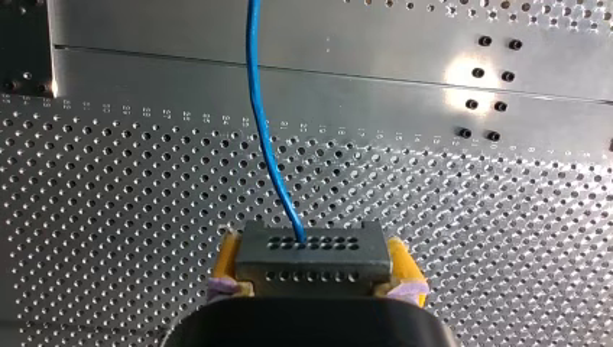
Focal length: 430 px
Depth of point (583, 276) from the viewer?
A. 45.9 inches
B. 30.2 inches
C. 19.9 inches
C.

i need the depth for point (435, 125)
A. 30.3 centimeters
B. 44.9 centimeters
B.

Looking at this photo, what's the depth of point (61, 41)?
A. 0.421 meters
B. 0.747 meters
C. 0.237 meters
A.

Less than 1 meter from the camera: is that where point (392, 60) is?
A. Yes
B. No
A.

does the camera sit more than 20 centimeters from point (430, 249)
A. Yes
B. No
A.

